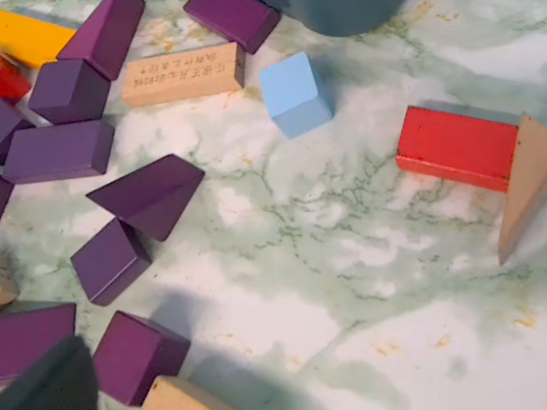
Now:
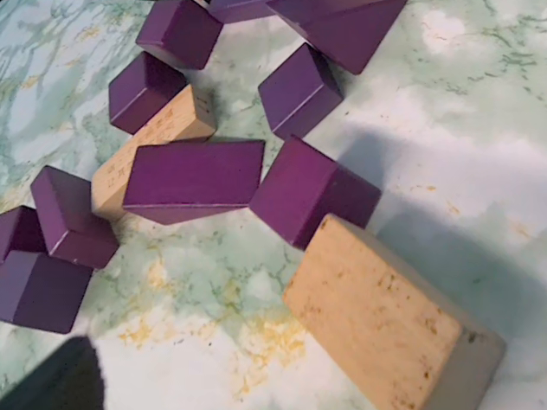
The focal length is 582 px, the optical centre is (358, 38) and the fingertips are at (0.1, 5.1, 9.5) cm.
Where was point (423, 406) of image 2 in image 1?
out of view
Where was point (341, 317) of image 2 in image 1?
out of view
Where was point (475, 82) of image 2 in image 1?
[260, 249]
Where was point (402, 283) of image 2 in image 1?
out of view
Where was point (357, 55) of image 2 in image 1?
[162, 226]
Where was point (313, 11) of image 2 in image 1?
[128, 200]
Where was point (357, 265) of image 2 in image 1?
out of view
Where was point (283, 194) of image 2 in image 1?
[114, 364]
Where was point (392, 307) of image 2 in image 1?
out of view
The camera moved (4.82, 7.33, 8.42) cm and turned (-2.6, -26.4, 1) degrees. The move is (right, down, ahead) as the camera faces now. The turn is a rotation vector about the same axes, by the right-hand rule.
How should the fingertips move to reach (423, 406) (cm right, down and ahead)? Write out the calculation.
Match in image 1: out of view, so can't triangulate
Depth: about 14.2 cm
Right of the camera: about 1.6 cm
Down from the camera: about 8.4 cm
Offset = (right, down, depth) - fingertips = (1.6, 8.4, 14.2) - (0.1, 5.1, 9.5) = (1.5, 3.3, 4.7) cm
Between the fingers? no
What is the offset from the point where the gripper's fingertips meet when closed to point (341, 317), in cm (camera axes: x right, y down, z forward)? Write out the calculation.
Match in image 1: out of view, so can't triangulate
Depth: about 16.6 cm
Right of the camera: about -0.5 cm
Down from the camera: about 7.5 cm
Offset = (right, down, depth) - fingertips = (-0.5, 7.5, 16.6) - (0.1, 5.1, 9.5) = (-0.6, 2.4, 7.1) cm
Between the fingers? no
